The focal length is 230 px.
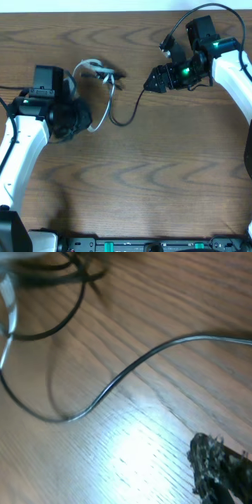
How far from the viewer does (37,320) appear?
243mm

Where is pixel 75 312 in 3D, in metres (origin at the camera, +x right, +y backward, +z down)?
(-0.050, -0.219, -0.064)

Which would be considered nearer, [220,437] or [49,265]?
[220,437]

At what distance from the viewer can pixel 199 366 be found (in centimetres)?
17.3

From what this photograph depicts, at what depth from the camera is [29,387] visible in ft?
0.849

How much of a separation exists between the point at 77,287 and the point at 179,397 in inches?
5.45

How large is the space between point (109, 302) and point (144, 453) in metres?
0.133

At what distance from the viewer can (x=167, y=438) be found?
0.188m

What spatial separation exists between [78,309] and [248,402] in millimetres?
158

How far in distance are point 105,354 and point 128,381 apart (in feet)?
0.108

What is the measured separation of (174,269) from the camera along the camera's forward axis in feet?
0.572

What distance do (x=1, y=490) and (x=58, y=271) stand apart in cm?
30.4

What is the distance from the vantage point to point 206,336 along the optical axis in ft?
0.555

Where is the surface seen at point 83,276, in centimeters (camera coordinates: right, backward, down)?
(-4.0, -21.1, -9.6)

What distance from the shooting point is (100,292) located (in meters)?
0.204

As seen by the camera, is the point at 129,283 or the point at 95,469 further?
the point at 95,469

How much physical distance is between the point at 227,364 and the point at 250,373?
1.4 cm

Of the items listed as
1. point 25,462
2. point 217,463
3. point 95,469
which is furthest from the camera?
point 25,462

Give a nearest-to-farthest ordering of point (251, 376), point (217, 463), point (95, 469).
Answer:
point (217, 463)
point (251, 376)
point (95, 469)

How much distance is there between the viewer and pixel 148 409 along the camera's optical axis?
7.61 inches

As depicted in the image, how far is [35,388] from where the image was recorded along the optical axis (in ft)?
0.835

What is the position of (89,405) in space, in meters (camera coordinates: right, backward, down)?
(-0.036, -0.220, 0.027)

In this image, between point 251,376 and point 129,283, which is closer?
point 251,376
